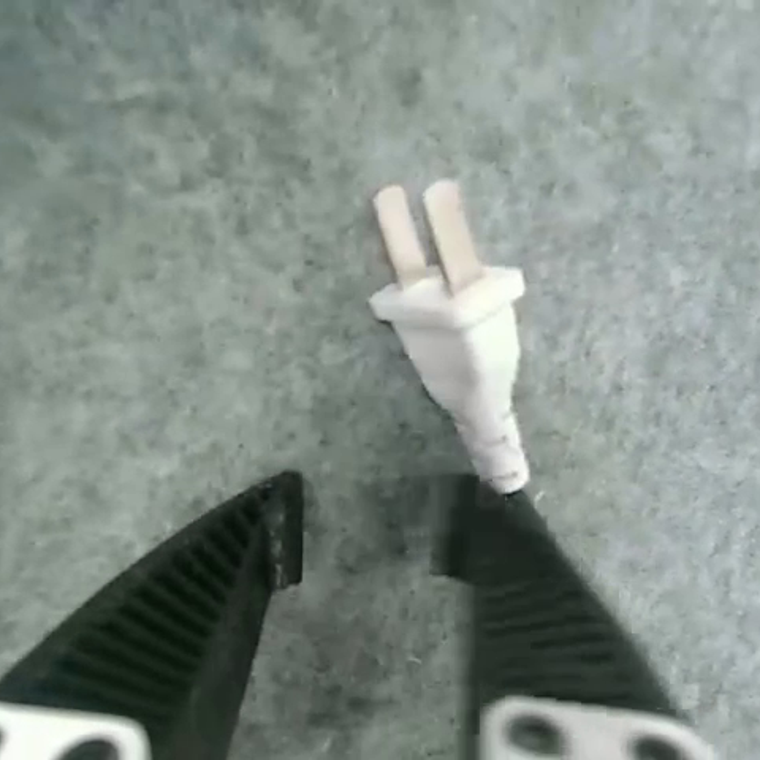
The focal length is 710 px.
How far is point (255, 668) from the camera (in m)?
0.120
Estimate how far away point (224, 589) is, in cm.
9.7
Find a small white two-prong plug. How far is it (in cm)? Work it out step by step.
Location: (463, 339)
Edges: (414, 363), (523, 293)
Span in the image = sqrt((523 - 414)^2 + (363 - 293)^2) = 130 px
Actual span ≈ 2.1 cm
Depth = focal length * actual span / span in the image = 710 * 2.1 / 130 = 11.5 cm
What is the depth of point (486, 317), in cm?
10.5
